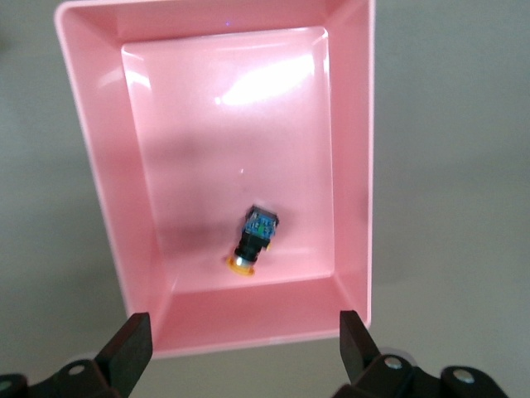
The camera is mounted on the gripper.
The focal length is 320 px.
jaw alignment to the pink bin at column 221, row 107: 37 millimeters to the left, 139 millimeters up
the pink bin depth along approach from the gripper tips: 204 millimeters
